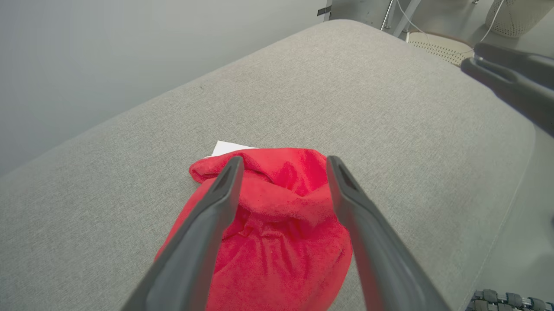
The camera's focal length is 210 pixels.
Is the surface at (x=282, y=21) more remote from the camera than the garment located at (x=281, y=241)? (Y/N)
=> Y.
